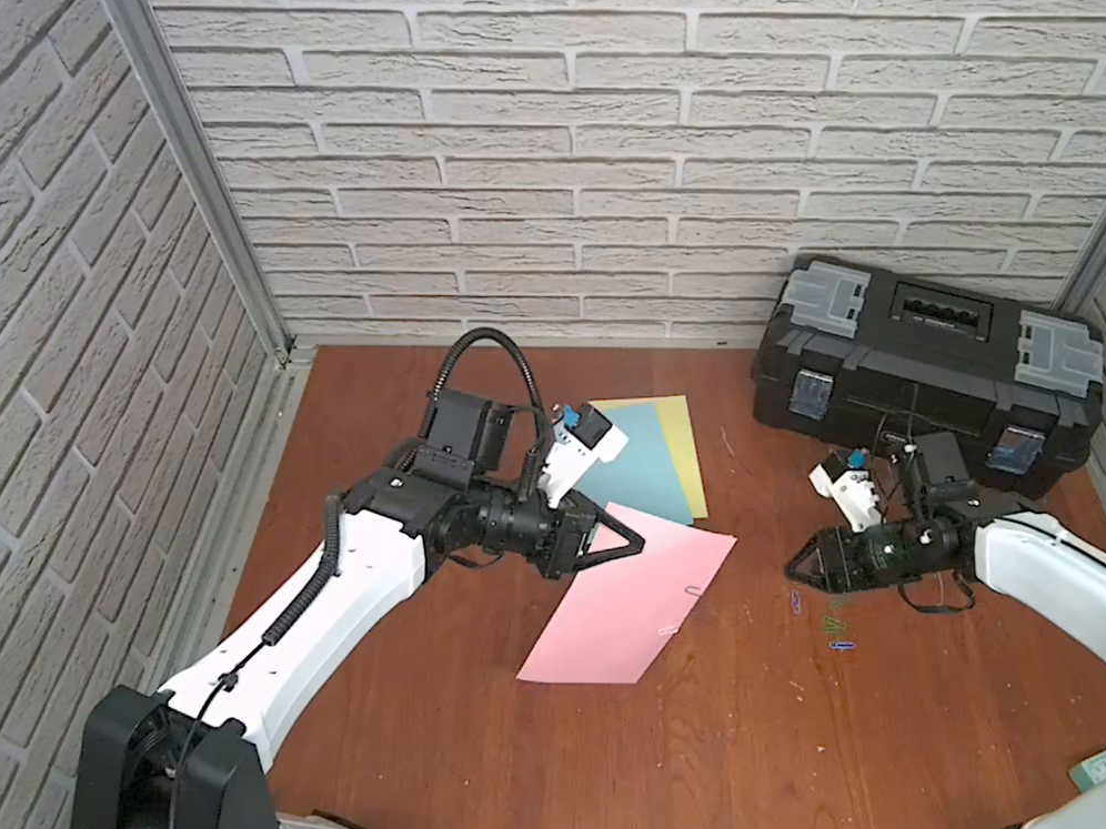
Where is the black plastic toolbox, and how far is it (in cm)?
(1024, 381), 95.2 cm
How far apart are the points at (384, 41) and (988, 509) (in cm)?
80.8
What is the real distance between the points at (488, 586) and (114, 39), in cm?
73.4
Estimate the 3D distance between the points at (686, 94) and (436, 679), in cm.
74.4
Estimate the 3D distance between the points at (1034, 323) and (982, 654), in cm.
41.5
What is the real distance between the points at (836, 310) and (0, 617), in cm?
93.5
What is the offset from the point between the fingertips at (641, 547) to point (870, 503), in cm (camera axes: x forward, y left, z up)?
9.4, -24.1, 3.2
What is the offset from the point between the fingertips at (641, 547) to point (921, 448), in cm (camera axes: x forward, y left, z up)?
0.2, -26.0, 9.2
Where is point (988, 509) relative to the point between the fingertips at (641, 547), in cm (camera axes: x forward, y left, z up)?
-7.0, -29.1, 4.2
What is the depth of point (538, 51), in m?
0.93
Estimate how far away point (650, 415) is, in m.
1.16
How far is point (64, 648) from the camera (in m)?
0.80
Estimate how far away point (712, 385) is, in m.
1.19
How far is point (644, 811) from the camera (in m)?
0.82
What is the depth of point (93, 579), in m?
0.84
